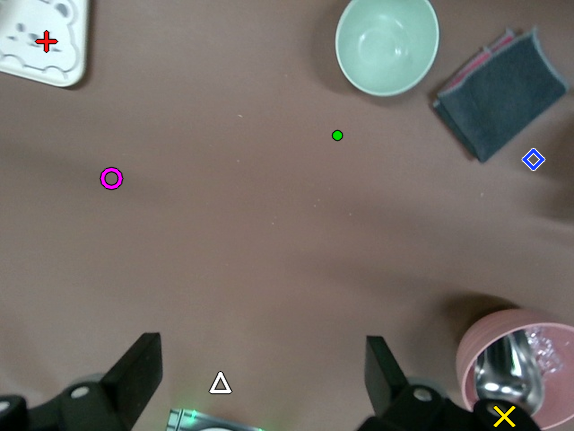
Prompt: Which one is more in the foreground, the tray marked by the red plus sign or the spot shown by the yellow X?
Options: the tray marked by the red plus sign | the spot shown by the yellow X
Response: the spot shown by the yellow X

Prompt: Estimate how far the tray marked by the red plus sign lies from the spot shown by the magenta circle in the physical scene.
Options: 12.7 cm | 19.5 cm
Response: 19.5 cm

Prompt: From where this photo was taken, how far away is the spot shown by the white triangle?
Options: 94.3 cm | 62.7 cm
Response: 62.7 cm

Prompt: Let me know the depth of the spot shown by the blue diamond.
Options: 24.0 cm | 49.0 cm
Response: 49.0 cm

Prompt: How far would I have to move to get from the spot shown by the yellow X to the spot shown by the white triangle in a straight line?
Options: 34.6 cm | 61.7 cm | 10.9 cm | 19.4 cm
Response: 61.7 cm

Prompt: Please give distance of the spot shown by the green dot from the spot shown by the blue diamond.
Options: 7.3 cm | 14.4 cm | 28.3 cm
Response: 28.3 cm

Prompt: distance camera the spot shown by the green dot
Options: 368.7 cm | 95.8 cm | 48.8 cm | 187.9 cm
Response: 48.8 cm

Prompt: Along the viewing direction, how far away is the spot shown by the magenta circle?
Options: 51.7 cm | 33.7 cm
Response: 51.7 cm

